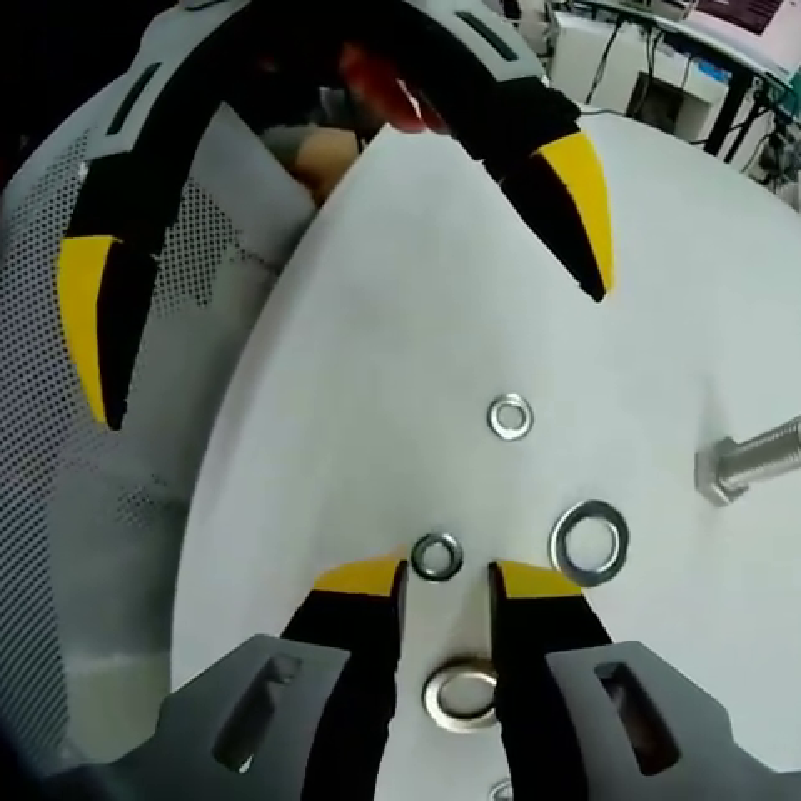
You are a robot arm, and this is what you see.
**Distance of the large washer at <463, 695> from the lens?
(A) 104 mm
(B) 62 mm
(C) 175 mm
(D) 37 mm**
A

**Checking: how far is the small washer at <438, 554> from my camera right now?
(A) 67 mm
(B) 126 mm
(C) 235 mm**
B

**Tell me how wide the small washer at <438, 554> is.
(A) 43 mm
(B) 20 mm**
B

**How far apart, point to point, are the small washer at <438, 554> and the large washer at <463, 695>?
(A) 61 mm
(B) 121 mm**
A

